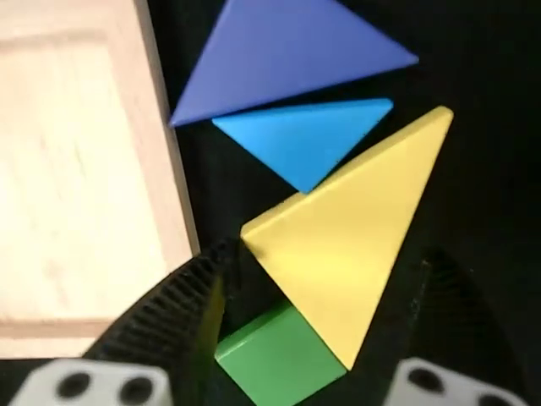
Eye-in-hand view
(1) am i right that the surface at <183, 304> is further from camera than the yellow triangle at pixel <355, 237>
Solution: No
